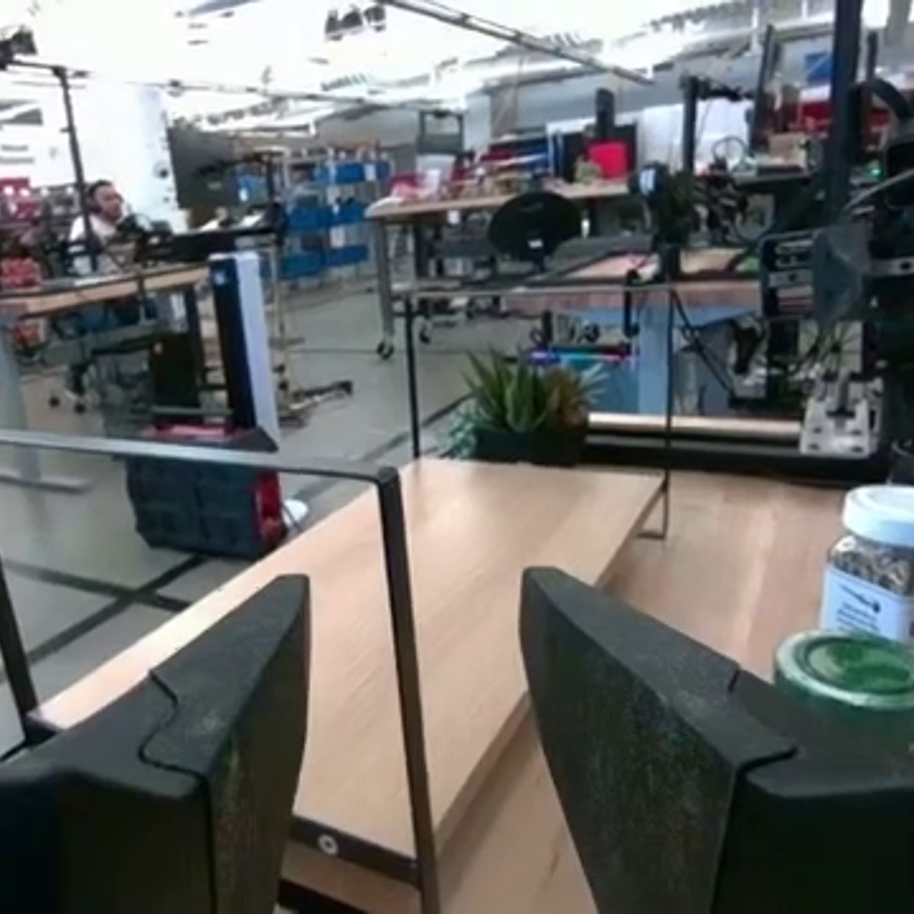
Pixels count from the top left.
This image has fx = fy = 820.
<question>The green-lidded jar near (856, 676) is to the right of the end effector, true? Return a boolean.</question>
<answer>True</answer>
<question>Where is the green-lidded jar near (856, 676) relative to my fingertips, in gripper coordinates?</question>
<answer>Right: 17.0 cm, down: 11.4 cm, forward: 14.9 cm</answer>
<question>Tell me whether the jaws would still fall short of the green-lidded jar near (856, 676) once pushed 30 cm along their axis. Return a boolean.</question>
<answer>False</answer>
